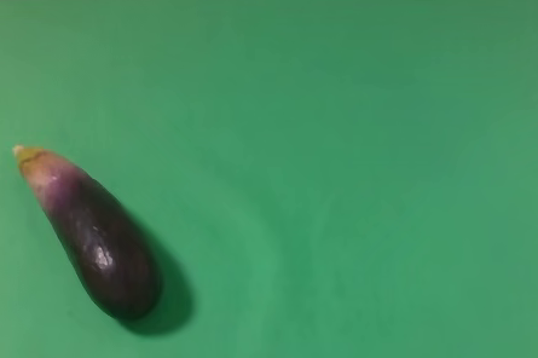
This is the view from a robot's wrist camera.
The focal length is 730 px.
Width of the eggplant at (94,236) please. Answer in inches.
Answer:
about 1.5 inches
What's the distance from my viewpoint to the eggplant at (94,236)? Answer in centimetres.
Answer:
about 40.8 centimetres
